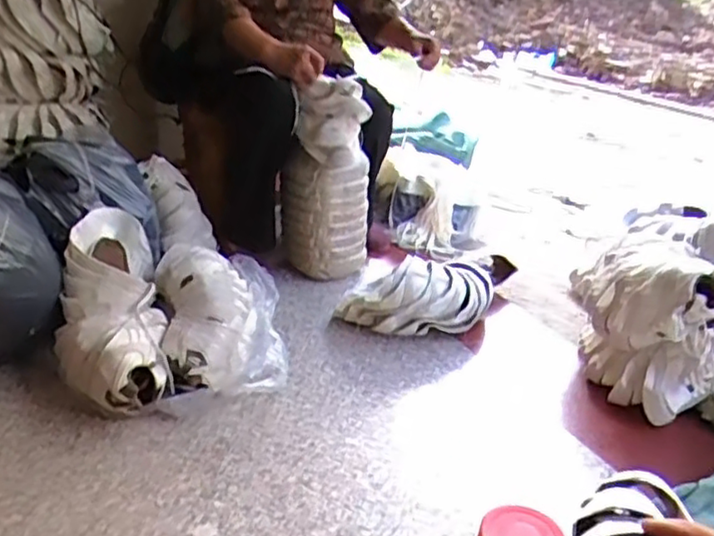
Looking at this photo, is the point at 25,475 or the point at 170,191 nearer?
the point at 25,475

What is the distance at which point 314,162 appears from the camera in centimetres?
149.3

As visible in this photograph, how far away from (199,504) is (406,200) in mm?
1171

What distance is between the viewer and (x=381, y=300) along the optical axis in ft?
4.551

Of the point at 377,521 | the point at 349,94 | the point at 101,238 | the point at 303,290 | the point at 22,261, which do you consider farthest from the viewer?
the point at 303,290

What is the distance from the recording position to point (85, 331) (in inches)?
44.85

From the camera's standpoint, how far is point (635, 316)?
1193 mm

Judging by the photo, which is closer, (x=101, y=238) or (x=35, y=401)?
(x=35, y=401)

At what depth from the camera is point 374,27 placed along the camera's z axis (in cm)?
167.3

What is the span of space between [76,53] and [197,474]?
1115 millimetres

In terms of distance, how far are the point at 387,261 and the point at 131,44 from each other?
1033 mm

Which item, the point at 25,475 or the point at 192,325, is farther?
the point at 192,325

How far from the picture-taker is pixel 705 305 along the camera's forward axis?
3.850ft

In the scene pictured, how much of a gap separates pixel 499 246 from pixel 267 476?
118.9cm

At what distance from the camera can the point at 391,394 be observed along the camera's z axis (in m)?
1.261

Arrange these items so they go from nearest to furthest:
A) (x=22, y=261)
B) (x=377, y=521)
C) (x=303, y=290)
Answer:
1. (x=377, y=521)
2. (x=22, y=261)
3. (x=303, y=290)

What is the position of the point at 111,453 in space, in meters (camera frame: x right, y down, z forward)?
(-0.390, 0.295, 1.056)

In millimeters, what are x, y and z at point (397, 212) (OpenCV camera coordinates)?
(120, -165, 1977)

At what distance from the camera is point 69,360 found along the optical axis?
1148mm

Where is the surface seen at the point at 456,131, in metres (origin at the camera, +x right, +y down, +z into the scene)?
(0.382, -0.525, 2.543)

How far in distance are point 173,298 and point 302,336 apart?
0.283 meters

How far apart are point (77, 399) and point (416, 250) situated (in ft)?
3.413

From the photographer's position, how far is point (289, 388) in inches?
49.10
